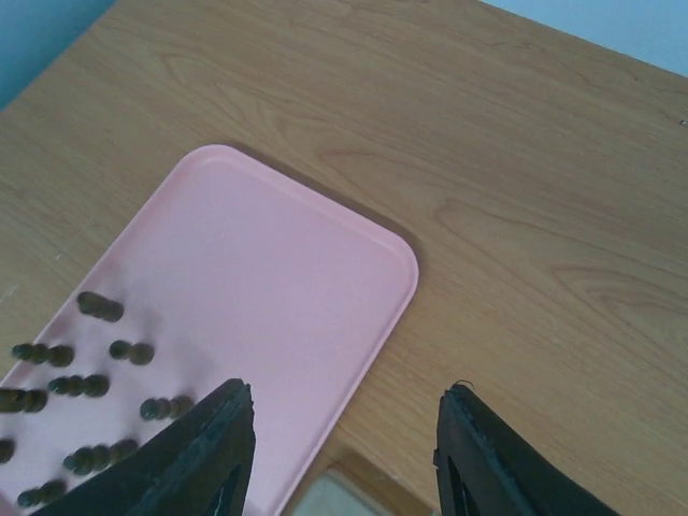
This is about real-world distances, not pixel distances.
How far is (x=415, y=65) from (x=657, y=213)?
22.3 cm

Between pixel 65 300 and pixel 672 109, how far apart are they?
50.1cm

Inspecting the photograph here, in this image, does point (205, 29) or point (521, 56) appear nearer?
point (521, 56)

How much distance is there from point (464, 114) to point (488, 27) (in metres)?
0.10

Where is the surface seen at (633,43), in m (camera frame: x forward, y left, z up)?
(0.336, -0.233, 0.172)

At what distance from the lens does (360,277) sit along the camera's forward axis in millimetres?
306

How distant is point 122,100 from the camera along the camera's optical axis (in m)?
0.40

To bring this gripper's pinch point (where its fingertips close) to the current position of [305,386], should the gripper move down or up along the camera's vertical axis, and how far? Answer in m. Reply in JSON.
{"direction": "down", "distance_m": 0.054}

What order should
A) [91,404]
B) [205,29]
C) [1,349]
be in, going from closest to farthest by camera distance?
[91,404], [1,349], [205,29]

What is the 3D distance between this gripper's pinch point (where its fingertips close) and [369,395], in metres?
0.20

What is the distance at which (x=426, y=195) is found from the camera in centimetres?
32.4

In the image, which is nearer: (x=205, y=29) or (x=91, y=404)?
(x=91, y=404)

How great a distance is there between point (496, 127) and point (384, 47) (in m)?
0.13

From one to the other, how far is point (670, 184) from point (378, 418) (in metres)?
0.27

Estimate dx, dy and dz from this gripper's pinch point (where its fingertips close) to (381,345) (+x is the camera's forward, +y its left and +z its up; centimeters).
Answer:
(18.4, -2.3, -2.5)

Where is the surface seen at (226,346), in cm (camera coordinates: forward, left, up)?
(30.2, 8.5, -6.4)

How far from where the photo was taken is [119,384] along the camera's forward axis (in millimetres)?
303

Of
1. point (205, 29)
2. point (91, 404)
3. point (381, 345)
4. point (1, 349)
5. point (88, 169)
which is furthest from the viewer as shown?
point (205, 29)

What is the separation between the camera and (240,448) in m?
0.08

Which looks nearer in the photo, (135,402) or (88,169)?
(135,402)

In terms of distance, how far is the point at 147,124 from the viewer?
1.260 feet

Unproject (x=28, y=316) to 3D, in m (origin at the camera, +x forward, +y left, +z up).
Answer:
(0.333, 0.253, -0.047)

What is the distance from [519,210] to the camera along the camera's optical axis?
0.31 meters

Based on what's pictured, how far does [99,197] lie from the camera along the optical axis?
36.4 cm

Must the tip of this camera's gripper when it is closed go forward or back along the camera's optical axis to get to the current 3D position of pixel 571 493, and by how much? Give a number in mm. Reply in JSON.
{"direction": "back", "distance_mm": 43}

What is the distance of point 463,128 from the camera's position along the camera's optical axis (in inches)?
13.38

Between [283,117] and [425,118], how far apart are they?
0.12m
